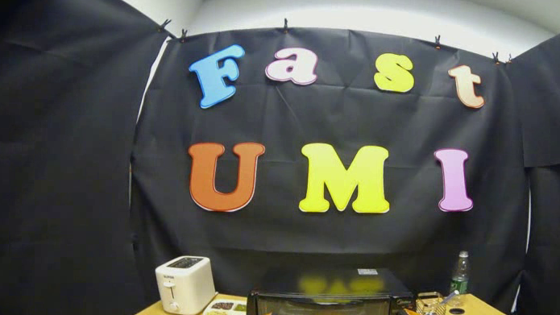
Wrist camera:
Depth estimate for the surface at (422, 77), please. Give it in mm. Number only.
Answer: 1006
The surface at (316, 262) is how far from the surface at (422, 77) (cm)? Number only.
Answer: 101.0
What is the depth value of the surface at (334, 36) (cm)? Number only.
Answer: 110.2
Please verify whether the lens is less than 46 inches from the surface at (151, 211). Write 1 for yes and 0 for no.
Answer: 1
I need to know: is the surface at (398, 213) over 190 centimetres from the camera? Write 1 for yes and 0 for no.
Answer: 0
